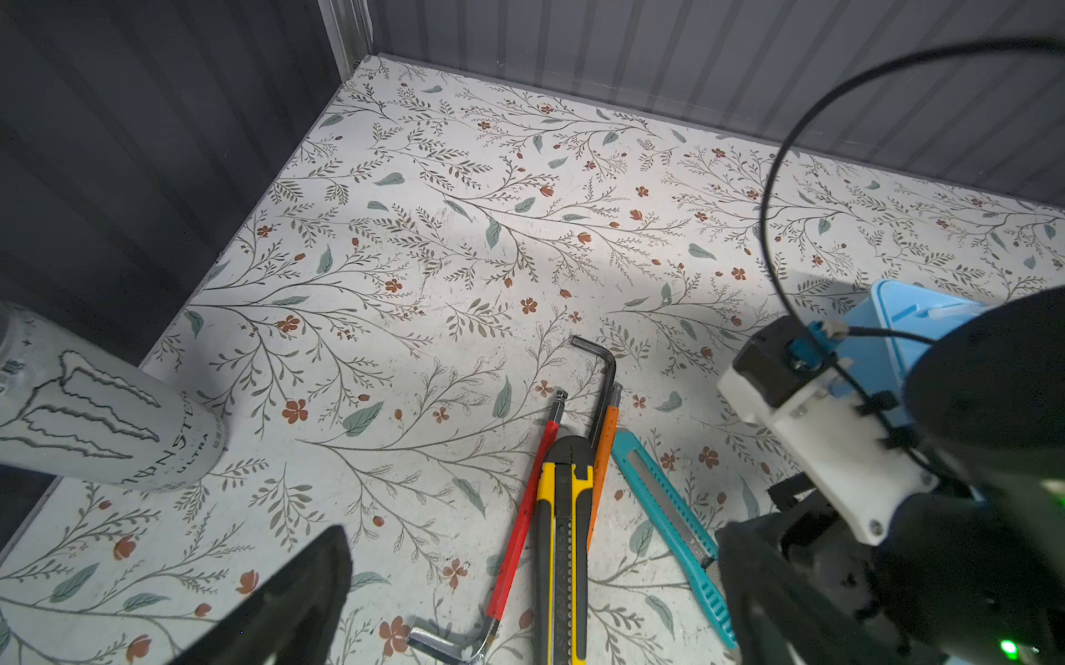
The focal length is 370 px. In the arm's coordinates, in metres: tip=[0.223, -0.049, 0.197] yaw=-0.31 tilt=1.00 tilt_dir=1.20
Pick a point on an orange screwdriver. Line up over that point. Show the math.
Orange screwdriver: pixel (604, 446)
Spot straight below the gripper: (501, 563)
Offset right in the image ≈ 0.078 m
Offset up in the image ≈ 0.073 m
Image right, in the arm's axes = (cos(yaw), sin(yaw)) = (cos(-0.31), sin(-0.31)) = (0.952, -0.305)
Image up, in the arm's axes = (-sin(yaw), cos(yaw)) = (0.305, 0.952)
Move = offset right × image right + offset up × image up = 0.078 × (0.952, -0.305) + 0.073 × (0.305, 0.952) = (0.097, 0.046) m
New position = tip + move = (0.223, -0.049) + (0.097, 0.046) = (0.320, -0.003) m
Length of the move = √(0.097² + 0.046²) = 0.107 m
Lined up before moving (within 0.02 m)? 0.107 ≥ 0.02, so no
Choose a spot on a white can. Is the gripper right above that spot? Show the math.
White can: pixel (94, 421)
Spot straight below the gripper: (501, 563)
Offset right in the image ≈ -0.201 m
Offset up in the image ≈ 0.055 m
Image right, in the arm's axes = (cos(yaw), sin(yaw)) = (cos(-0.31), sin(-0.31)) = (0.952, -0.305)
Image up, in the arm's axes = (-sin(yaw), cos(yaw)) = (0.305, 0.952)
Move = offset right × image right + offset up × image up = -0.201 × (0.952, -0.305) + 0.055 × (0.305, 0.952) = (-0.175, 0.114) m
New position = tip + move = (0.223, -0.049) + (-0.175, 0.114) = (0.048, 0.065) m
Length of the move = √((-0.175)² + 0.114²) = 0.209 m
Lined up (within 0.02 m)? 0.209 ≥ 0.02, so no
